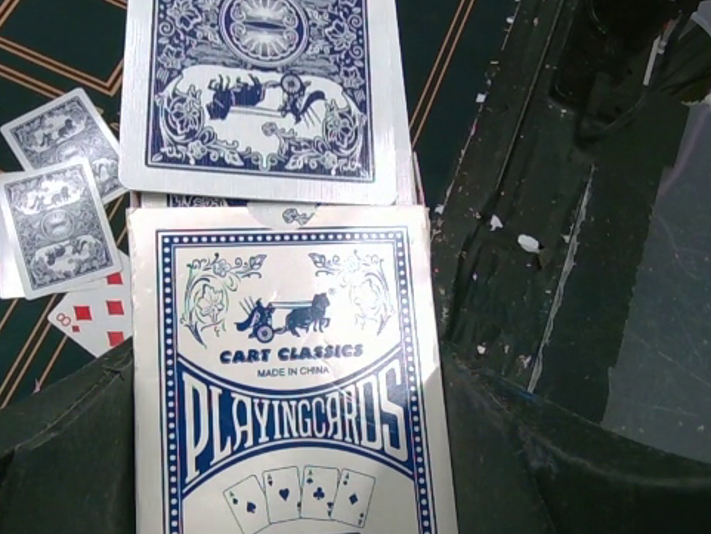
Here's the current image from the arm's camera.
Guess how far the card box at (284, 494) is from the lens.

Approx. 4.4 in.

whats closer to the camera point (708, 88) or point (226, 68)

Point (226, 68).

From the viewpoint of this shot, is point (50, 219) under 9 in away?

No.

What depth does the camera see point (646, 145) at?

Approx. 19.4 in.

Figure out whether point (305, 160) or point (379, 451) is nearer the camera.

Point (379, 451).

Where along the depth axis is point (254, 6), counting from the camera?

Approx. 5.4 in.

